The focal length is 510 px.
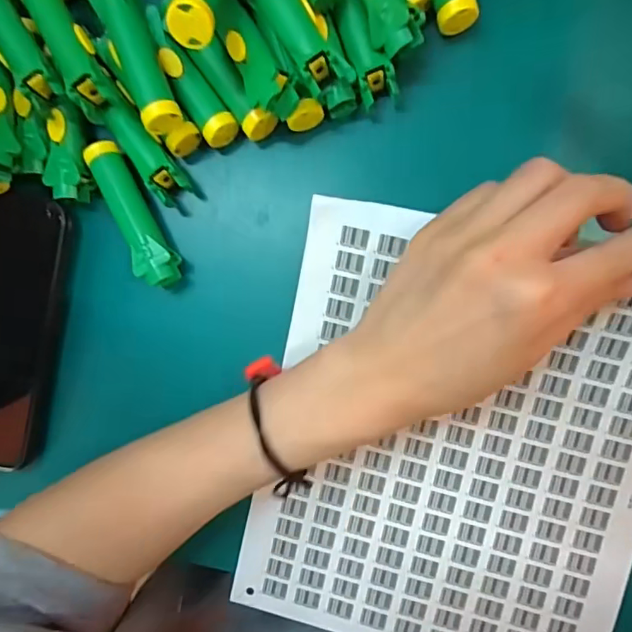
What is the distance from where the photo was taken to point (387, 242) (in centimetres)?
26.6

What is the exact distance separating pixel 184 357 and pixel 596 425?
26.4cm

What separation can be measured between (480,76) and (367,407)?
0.635 feet

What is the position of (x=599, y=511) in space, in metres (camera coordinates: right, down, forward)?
(0.153, 0.106, 0.261)

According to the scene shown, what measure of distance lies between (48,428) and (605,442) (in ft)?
1.060

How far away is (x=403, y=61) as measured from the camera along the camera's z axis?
0.880 feet

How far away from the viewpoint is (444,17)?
0.261 metres

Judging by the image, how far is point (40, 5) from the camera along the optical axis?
0.895 ft

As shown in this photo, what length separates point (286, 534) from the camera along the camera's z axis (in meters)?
0.286

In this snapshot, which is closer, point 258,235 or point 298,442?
point 298,442

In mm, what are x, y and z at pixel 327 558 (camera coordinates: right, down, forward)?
(7, 141, 282)

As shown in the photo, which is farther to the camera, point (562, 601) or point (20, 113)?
point (20, 113)

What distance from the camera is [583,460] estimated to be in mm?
262

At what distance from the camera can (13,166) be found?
0.927 ft

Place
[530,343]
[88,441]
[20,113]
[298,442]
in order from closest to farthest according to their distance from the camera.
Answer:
[530,343] → [298,442] → [20,113] → [88,441]

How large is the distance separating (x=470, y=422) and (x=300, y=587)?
139 millimetres

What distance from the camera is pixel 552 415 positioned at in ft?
0.866

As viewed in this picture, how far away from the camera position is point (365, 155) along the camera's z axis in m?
0.304

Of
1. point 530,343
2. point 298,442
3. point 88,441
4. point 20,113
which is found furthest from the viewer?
point 88,441

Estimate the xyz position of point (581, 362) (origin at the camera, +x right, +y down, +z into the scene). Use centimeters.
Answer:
(13.8, 2.5, 25.8)

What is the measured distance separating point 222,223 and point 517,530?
25.1 cm

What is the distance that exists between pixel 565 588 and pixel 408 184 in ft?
0.808
